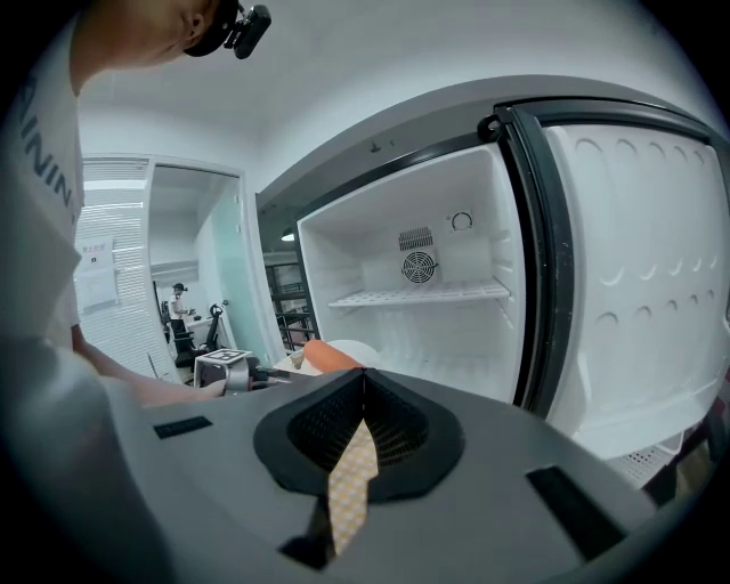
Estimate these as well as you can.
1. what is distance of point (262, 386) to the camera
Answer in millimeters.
193 millimeters
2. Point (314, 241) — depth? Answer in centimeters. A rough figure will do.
35 centimeters
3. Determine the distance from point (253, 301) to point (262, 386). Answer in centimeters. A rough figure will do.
152 centimeters
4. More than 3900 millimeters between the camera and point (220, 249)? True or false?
false
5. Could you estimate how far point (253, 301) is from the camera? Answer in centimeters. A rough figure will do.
143 centimeters
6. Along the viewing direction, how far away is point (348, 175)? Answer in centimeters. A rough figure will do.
243 centimeters
